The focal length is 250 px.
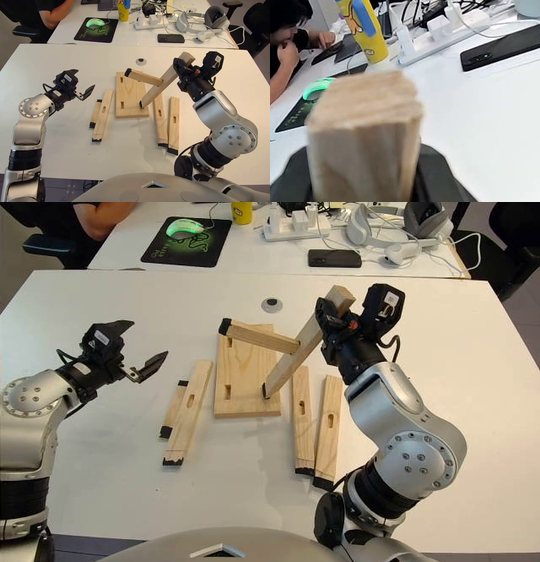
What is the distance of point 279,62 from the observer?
0.986m

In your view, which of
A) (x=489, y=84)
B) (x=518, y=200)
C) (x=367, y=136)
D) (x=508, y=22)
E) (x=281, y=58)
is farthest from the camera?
(x=281, y=58)

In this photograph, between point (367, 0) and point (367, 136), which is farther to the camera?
point (367, 0)

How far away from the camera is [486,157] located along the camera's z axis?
336 millimetres

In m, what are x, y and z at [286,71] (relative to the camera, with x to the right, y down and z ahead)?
(-0.474, -0.123, 0.965)

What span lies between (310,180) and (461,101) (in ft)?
1.346

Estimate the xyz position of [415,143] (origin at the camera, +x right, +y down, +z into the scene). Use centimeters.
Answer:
(0.3, 1.0, 6.1)

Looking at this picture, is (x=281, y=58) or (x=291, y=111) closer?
(x=291, y=111)

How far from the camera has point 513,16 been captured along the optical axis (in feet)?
2.134

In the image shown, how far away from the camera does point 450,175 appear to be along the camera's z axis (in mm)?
68

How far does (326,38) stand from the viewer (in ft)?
3.769

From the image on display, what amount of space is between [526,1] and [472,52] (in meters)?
0.147

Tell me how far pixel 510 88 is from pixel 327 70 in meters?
0.690

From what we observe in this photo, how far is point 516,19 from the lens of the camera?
0.627 metres

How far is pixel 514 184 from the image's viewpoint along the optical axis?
11.41 inches

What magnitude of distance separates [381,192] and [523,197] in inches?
10.30

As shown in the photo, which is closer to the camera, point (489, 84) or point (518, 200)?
point (518, 200)

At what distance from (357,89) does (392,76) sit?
0.59 inches

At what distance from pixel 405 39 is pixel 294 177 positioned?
0.609 m

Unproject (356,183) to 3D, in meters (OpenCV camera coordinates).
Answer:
(-0.011, 0.020, 0.058)

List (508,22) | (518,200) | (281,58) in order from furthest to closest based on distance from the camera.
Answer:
(281,58)
(508,22)
(518,200)

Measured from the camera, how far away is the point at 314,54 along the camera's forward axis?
121.9cm

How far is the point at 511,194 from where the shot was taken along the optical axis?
0.922 feet
